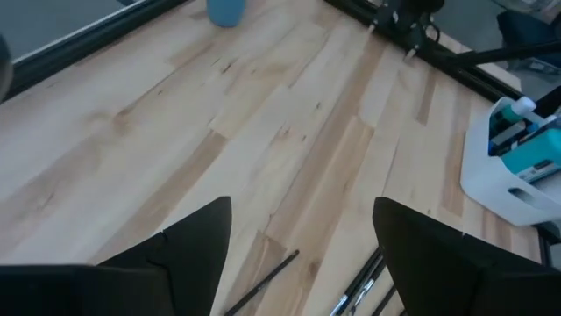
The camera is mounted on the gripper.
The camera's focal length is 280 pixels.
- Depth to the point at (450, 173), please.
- 47.8 cm
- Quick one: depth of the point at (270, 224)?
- 33.5 cm
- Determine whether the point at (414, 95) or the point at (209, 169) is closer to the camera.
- The point at (209, 169)
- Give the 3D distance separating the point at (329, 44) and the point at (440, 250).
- 56.3 cm
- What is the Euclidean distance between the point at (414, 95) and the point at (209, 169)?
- 43.8 cm
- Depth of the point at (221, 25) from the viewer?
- 49.3 cm
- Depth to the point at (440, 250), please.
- 7.0 cm
